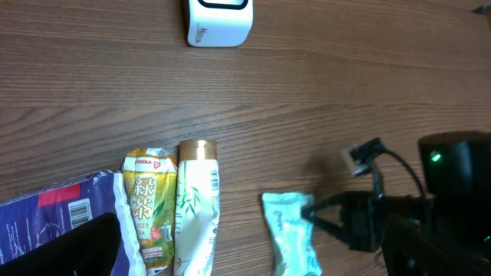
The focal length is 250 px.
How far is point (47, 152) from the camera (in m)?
0.29
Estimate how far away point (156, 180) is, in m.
0.29
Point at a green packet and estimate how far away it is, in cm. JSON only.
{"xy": [295, 257], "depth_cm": 35.1}
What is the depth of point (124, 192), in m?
0.26
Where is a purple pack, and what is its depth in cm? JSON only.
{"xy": [43, 214], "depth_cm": 21.5}
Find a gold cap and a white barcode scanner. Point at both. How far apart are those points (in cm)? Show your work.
Gold cap: at (196, 149), depth ≈ 30.4 cm
White barcode scanner: at (219, 19), depth ≈ 32.9 cm
Difference across the image ≈ 17.3 cm
Depth difference = 32.9 - 30.4 = 2.5 cm
Straight-line distance = √(difference across the image² + depth difference²) = √(17.3² + 2.5²) = 17.5 cm
